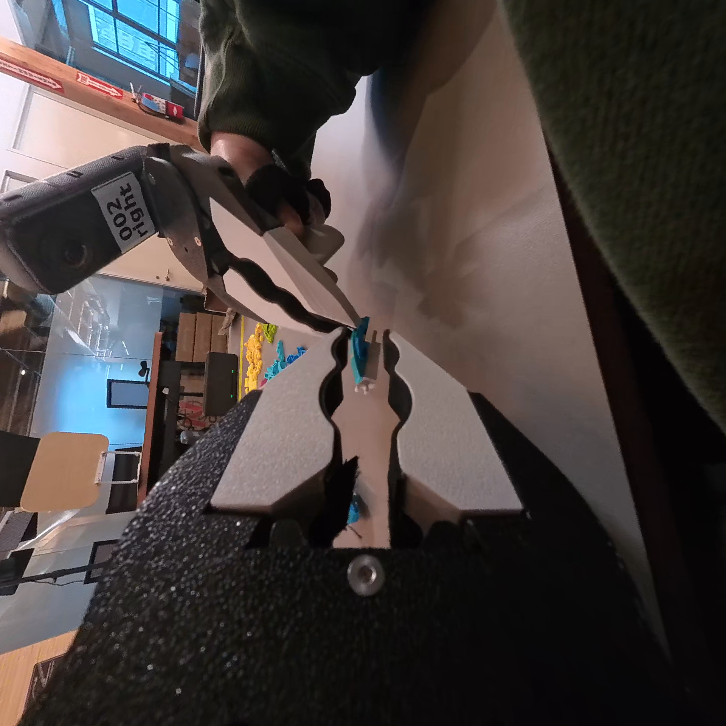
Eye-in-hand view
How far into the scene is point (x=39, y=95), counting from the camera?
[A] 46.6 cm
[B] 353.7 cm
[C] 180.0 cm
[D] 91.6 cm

[B]

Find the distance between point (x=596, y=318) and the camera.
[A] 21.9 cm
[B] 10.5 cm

[B]

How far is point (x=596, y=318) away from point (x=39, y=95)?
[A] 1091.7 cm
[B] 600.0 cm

[B]

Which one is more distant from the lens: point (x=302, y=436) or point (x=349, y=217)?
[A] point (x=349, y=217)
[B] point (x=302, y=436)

[A]

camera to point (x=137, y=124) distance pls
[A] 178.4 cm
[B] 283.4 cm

[B]

